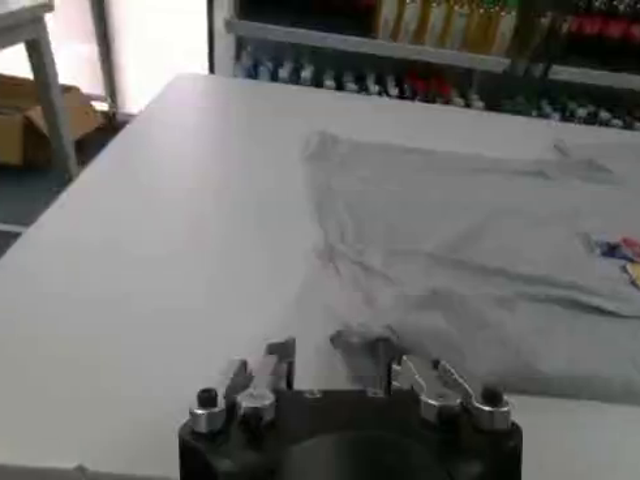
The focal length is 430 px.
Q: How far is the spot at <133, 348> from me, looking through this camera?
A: 25.7cm
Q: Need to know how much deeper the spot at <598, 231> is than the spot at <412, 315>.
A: 14.6cm
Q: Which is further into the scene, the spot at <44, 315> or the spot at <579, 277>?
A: the spot at <579, 277>
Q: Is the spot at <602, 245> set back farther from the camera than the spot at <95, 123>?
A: nope
